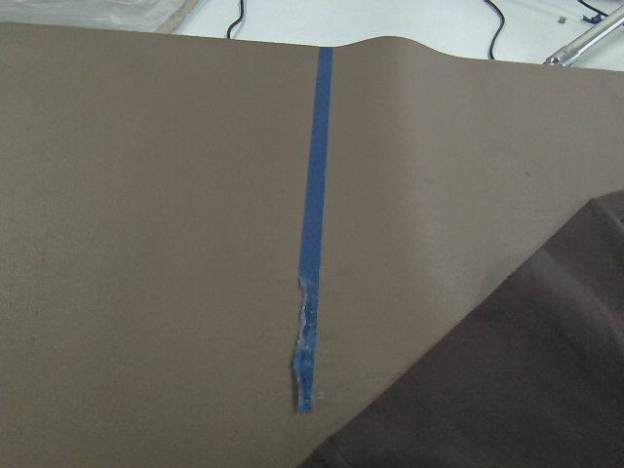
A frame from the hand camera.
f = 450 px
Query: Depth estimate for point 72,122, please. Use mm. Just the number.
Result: 269
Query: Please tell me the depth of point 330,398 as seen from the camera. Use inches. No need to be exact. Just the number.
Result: 7
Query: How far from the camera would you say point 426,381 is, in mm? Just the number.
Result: 184
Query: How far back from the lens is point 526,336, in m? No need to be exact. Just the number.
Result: 0.20
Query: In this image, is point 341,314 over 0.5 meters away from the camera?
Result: no
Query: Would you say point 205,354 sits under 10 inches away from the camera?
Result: yes
